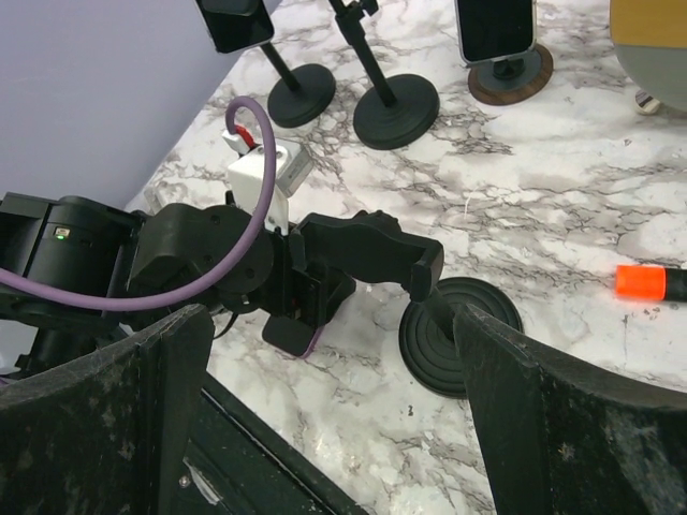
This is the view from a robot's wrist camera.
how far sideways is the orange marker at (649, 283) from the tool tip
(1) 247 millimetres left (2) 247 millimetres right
(2)
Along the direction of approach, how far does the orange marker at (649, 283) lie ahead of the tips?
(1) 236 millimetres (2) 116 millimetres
(2)
